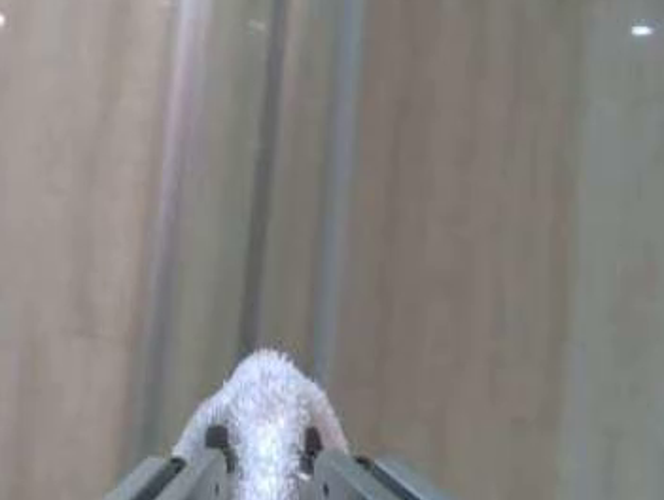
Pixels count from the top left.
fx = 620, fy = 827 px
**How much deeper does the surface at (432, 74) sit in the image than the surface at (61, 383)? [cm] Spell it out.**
Thirty-five centimetres

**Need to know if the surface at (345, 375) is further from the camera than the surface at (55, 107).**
Yes

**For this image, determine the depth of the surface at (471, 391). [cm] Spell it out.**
One hundred twenty-one centimetres

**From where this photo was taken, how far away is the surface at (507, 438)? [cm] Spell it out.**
One hundred twenty-four centimetres

